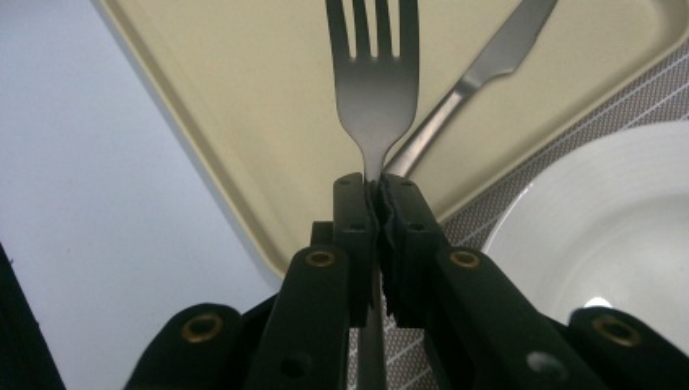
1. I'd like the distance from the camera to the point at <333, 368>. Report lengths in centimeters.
Around 4.8cm
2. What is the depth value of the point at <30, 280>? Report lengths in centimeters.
Around 18.2cm
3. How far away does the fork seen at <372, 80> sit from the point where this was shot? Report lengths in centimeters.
Around 10.0cm
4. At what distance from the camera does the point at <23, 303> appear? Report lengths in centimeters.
Around 17.9cm
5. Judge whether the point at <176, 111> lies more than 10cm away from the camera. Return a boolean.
True
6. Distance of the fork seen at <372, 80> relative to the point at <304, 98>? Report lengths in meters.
Around 0.102m
